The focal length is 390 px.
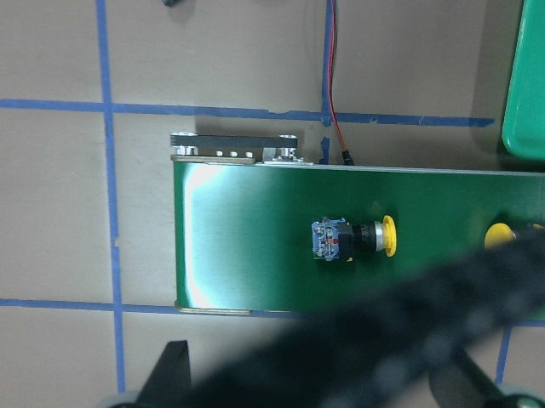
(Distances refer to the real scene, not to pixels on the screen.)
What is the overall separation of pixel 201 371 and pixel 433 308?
377mm

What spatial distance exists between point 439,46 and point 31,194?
1.584ft

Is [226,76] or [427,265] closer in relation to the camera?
[427,265]

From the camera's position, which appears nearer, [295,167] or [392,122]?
[295,167]

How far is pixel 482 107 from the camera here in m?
0.430

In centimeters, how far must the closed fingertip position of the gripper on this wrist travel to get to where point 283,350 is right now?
1.1

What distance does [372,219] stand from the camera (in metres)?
0.385

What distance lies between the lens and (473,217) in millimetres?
386

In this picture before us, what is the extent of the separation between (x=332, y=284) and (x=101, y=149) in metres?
0.294

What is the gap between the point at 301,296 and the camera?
1.315 feet

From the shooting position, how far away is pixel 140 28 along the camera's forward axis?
41.6 cm

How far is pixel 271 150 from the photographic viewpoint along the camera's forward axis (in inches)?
15.61

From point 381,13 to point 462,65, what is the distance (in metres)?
0.103

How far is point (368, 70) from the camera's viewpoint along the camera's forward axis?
0.423 m

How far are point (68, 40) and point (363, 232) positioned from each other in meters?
0.368

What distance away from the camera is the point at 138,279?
1.562ft

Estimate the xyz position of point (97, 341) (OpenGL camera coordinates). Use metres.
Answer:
(-0.222, -0.171, -0.495)

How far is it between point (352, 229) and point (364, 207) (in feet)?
0.086

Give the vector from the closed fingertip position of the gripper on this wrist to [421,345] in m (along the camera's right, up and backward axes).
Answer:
(0.056, -0.008, -0.024)

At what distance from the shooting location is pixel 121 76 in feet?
1.401

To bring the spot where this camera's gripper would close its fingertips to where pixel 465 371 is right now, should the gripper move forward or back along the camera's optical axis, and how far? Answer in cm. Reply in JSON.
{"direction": "back", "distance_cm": 4.2}

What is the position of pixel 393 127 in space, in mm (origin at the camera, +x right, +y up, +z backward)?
(131, 87, -435)

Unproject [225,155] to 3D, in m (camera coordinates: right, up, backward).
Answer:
(-0.048, 0.048, -0.385)

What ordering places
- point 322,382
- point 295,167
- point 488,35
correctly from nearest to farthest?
point 322,382 < point 295,167 < point 488,35

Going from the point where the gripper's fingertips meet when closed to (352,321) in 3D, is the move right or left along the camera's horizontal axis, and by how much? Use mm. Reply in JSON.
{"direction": "right", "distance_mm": 24}

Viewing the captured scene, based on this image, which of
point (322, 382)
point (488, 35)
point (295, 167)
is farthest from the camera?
point (488, 35)

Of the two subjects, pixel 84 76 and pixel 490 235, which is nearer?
pixel 490 235
